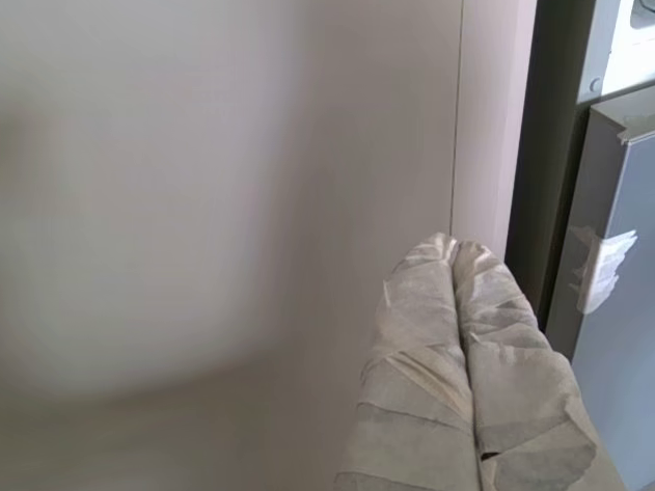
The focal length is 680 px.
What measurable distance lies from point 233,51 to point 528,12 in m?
0.228

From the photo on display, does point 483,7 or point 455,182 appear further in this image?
point 455,182

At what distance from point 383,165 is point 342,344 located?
18.5cm

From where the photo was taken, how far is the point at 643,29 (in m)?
0.548

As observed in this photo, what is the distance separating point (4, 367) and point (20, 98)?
197 mm

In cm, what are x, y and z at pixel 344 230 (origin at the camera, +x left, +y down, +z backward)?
(-1.4, -1.1, -55.1)

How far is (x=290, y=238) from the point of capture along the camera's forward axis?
0.530m

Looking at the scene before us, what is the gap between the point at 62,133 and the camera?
16.16 inches

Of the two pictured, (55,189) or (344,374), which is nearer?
(55,189)

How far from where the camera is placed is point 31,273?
0.453 metres

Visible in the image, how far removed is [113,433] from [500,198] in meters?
0.390

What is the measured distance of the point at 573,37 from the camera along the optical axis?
0.528 metres

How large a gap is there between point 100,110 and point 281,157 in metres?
0.123

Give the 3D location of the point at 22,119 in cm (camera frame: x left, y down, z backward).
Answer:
(16.5, -6.8, -39.6)

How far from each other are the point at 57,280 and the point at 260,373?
203 millimetres

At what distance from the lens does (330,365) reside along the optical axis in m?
0.642

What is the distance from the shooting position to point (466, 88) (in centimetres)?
52.2

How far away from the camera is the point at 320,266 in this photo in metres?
0.560

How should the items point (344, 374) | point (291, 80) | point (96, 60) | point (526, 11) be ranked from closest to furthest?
point (96, 60) → point (291, 80) → point (526, 11) → point (344, 374)

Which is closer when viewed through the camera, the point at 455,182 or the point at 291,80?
the point at 291,80

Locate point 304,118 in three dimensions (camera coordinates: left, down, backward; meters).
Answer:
(0.014, -0.085, -0.474)

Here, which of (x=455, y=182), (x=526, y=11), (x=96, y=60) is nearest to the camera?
(x=96, y=60)

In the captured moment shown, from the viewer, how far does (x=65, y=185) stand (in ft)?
1.406
